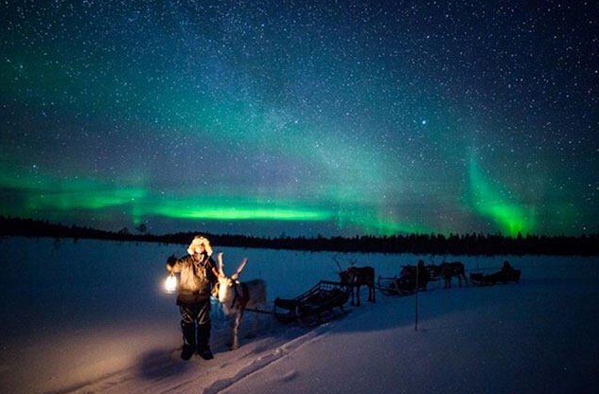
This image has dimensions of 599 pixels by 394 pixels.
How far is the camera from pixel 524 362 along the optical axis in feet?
17.7

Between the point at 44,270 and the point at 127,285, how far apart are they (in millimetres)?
9096

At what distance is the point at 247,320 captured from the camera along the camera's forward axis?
11.9 m

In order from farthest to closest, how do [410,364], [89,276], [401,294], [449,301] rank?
[89,276]
[401,294]
[449,301]
[410,364]

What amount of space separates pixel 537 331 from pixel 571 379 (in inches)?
107

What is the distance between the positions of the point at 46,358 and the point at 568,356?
11.0m

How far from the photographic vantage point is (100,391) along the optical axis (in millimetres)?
6073

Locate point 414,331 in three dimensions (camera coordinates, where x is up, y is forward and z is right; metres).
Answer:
(-3.25, 7.76, 2.77)

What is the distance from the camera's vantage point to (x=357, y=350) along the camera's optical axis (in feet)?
21.5

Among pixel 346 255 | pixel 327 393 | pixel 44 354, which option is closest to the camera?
pixel 327 393

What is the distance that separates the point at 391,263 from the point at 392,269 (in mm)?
9805

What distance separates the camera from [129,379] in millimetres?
6614

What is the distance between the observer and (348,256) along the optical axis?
7440 centimetres

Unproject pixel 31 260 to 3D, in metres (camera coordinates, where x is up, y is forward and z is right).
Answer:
(-5.70, 29.11, -23.65)

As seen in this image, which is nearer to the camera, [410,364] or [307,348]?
[410,364]

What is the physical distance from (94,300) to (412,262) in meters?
44.4

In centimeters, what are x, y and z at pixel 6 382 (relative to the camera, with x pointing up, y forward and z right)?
(-368, 662, -581)

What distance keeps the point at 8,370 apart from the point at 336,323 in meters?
7.90

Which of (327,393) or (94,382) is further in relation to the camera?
(94,382)

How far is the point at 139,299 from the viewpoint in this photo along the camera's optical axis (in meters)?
15.8

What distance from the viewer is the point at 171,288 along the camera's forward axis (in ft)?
23.5

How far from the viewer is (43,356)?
8.08 metres

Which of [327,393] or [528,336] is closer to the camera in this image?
[327,393]
